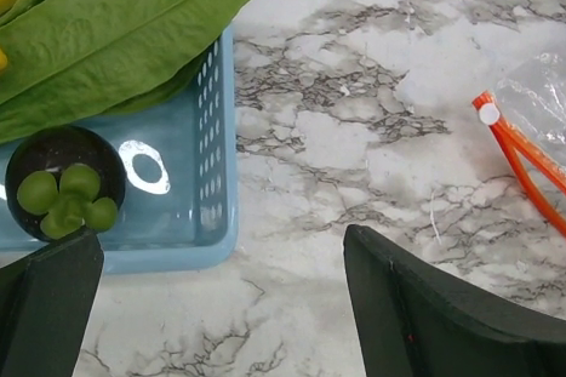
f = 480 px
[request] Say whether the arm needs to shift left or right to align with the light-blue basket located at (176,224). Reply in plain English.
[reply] The light-blue basket? left.
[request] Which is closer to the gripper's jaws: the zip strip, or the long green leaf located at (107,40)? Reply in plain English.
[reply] That would be the long green leaf.
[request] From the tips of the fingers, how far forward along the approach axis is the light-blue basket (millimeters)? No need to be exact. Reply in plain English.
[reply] Approximately 92 millimetres.
